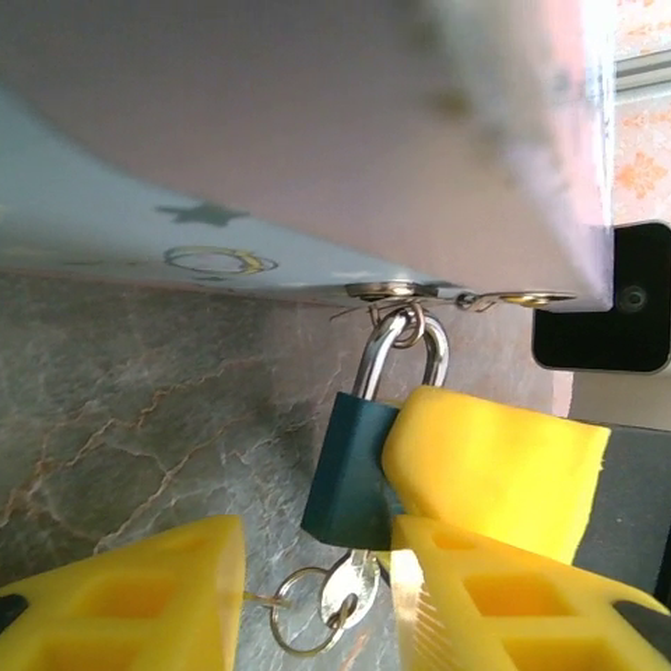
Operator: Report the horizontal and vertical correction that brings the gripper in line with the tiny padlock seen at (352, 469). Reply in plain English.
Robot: Relative to where the gripper currently aims, the tiny padlock seen at (352, 469) lies 0.6 cm to the right and 1.4 cm up.
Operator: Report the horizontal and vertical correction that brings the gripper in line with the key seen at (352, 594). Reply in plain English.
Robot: Relative to where the gripper currently aims, the key seen at (352, 594) lies 0.6 cm to the right and 1.2 cm down.
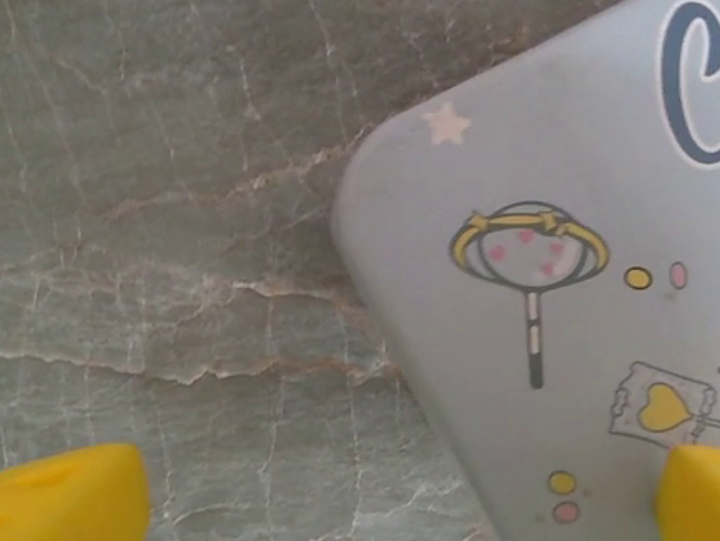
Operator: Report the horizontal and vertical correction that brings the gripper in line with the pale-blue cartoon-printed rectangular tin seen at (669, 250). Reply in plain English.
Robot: Relative to where the gripper currently aims, the pale-blue cartoon-printed rectangular tin seen at (669, 250) lies 4.3 cm to the right and 2.4 cm up.
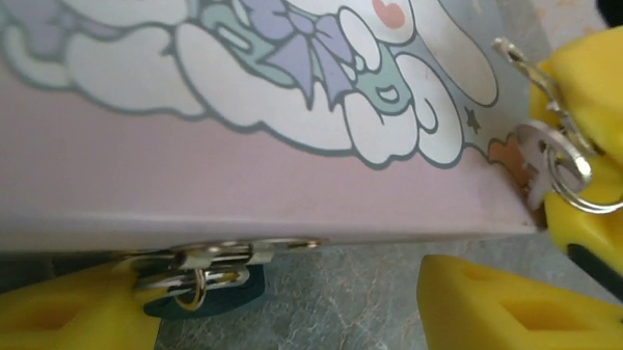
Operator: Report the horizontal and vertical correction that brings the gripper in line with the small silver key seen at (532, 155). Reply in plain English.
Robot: Relative to where the gripper currently aims, the small silver key seen at (532, 155) lies 4.4 cm to the right and 3.4 cm up.
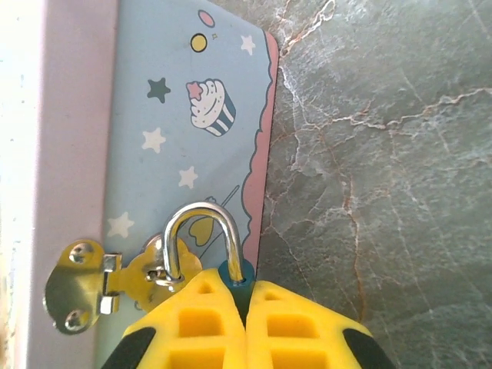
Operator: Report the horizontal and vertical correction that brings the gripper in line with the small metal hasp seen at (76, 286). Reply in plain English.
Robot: Relative to where the gripper currently aims, the small metal hasp seen at (76, 286) lies 4.3 cm to the left and 1.8 cm up.
